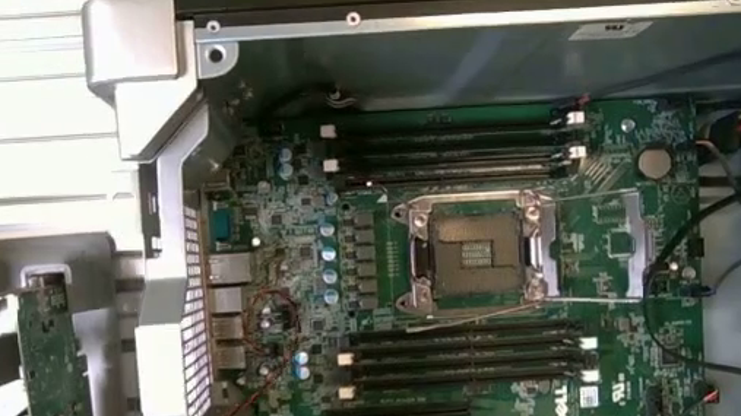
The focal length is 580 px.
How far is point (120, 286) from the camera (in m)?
0.376
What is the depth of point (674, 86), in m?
0.341
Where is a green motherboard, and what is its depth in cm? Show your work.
Position in the image: (390, 241)
Edges: (238, 335), (643, 326)
Apparent size = sqrt((643 - 238)**2 + (335 - 326)**2) = 405 px
True size ~ 25.6 cm
Depth = focal length * true size / apparent size = 580 * 25.6 / 405 = 36.7 cm
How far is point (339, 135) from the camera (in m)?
0.347
